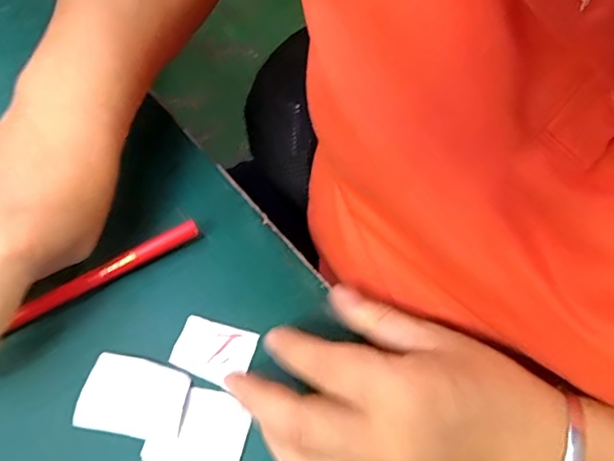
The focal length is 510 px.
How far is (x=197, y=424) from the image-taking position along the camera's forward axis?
0.256 m

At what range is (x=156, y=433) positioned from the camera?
0.833 feet

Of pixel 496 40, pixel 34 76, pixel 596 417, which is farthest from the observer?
pixel 34 76

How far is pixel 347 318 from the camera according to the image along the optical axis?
0.818 ft

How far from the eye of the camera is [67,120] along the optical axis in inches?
9.59

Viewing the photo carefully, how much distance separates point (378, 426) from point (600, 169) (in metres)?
0.126

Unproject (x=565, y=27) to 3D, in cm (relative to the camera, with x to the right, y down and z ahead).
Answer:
(7.3, -5.8, 14.4)

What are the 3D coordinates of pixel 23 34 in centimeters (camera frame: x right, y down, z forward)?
(-21.0, -14.5, 37.5)

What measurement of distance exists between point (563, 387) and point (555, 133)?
0.116 metres

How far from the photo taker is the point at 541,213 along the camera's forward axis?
0.633 ft

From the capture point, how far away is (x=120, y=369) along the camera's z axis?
0.265 metres

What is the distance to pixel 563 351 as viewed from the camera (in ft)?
0.693

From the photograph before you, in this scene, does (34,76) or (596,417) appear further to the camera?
(34,76)

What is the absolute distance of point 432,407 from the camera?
19.5 cm

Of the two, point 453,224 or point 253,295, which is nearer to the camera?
point 453,224

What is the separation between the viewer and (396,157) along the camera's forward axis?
0.225m

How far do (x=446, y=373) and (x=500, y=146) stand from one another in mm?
93

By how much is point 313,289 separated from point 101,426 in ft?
0.426

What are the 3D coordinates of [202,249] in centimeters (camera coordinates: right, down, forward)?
(-6.2, 1.1, 29.9)

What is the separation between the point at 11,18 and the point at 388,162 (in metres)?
0.319

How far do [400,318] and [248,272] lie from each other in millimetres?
98

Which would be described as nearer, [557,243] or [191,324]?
[557,243]

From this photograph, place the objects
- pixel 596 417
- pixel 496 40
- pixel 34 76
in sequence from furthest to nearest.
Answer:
pixel 34 76
pixel 596 417
pixel 496 40
